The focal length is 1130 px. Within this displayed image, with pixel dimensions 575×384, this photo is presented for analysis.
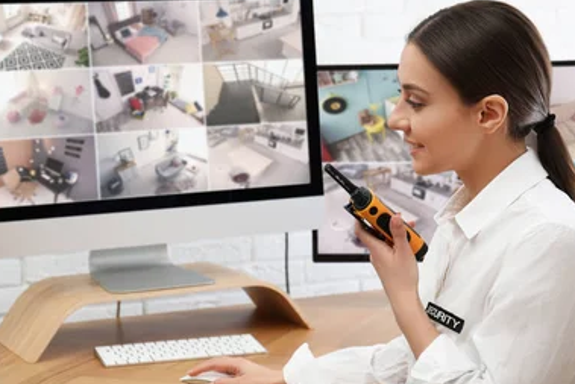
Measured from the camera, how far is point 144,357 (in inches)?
71.2

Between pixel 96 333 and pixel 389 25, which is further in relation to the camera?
pixel 389 25

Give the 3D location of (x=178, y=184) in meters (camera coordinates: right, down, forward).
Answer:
(-0.19, -0.01, 1.96)

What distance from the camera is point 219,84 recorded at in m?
1.99

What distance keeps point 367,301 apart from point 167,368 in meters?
0.58

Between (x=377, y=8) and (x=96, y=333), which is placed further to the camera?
(x=377, y=8)

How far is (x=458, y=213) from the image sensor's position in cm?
147

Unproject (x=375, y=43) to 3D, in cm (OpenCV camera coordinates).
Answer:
(20, -34, 259)

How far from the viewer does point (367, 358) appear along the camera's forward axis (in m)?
1.60

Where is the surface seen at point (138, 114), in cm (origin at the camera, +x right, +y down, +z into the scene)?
(-25, -13, 193)

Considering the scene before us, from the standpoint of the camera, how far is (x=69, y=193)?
6.20ft

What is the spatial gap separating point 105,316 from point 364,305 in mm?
606

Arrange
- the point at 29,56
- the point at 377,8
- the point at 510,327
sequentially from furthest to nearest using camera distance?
the point at 377,8 > the point at 29,56 > the point at 510,327

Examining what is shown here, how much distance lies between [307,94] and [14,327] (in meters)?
0.65

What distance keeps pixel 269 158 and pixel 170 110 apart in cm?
20

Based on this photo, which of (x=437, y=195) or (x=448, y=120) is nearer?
(x=448, y=120)

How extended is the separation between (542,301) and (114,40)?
3.07 feet

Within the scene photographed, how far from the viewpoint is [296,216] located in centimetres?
203

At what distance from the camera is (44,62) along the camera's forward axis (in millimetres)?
1883

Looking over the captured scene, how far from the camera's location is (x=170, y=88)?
196 centimetres

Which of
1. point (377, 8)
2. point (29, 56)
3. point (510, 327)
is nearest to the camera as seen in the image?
point (510, 327)

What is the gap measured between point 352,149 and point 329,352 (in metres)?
0.48

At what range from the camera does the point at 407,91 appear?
1491mm
